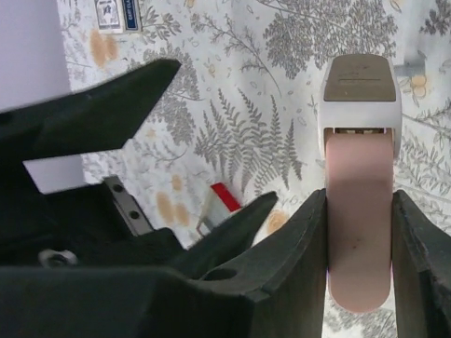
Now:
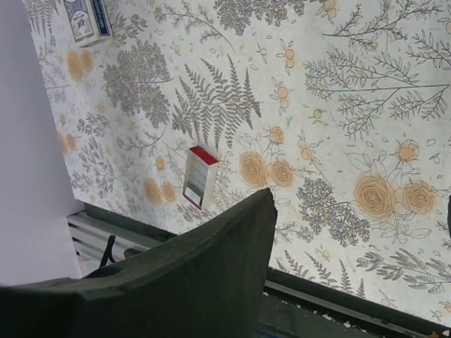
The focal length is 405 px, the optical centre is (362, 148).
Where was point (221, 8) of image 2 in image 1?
[272, 39]
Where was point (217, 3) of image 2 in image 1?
[268, 31]
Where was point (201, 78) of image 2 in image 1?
[236, 111]
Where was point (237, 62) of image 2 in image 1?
[281, 109]
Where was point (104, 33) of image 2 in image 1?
[132, 26]
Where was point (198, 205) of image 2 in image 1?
hidden
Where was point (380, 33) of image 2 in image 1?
out of view
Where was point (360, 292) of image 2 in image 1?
out of view
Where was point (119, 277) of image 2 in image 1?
on the gripper
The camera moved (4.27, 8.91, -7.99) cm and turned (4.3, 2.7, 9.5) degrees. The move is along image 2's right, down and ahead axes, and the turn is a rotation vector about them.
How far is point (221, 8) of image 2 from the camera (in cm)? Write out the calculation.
Match in image 1: (272, 39)
Lens distortion: small
Without the rotation = (272, 39) rotated by (-4.3, -2.7, -9.5) degrees = (239, 87)
Shift in y = 87 − 8 = 79 px
Pixels from centre = 87 − 148 = -61 px
Depth = (focal length × move down − pixels from centre × move ahead) / shift = (405 × 8.91 − (-61) × (-7.99)) / 79 = (3608.55 − 487.39) / 79 = 3121.16 / 79 = 39.5 cm
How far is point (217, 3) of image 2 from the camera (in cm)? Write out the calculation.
Match in image 1: (268, 31)
Lens distortion: small
Without the rotation = (268, 31) rotated by (-4.3, -2.7, -9.5) degrees = (234, 80)
Shift in y = 80 − 3 = 77 px
Pixels from centre = 80 − 148 = -68 px
Depth = (focal length × move down − pixels from centre × move ahead) / shift = (405 × 8.91 − (-68) × (-7.99)) / 77 = (3608.55 − 543.32) / 77 = 3065.23 / 77 = 39.8 cm
